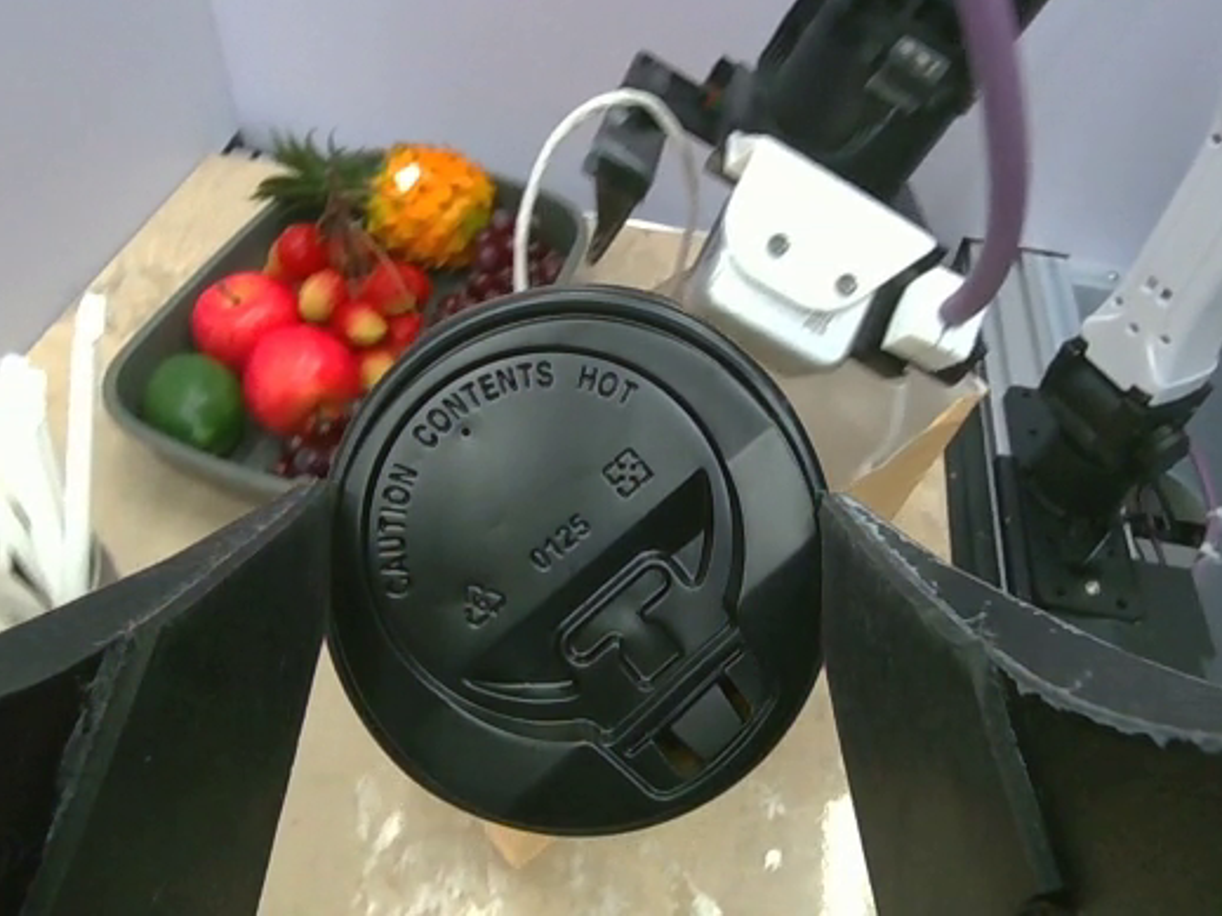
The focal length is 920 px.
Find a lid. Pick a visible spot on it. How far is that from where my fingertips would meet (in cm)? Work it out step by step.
Where the fingertips would meet: at (571, 510), depth ~ 14.8 cm
Lid: at (578, 573), depth ~ 14.1 cm
Forward = object depth - fingertip depth = 14.1 - 14.8 = -0.7 cm
Right of the fingertips ~ 0.1 cm
Down from the fingertips ~ 0.9 cm
Straight-line distance = sqrt(forward**2 + right**2 + down**2) = sqrt((-0.7)**2 + 0.1**2 + 0.9**2) = 1.1 cm
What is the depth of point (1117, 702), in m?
0.07
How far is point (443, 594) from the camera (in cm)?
14.2
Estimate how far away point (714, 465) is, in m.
0.14
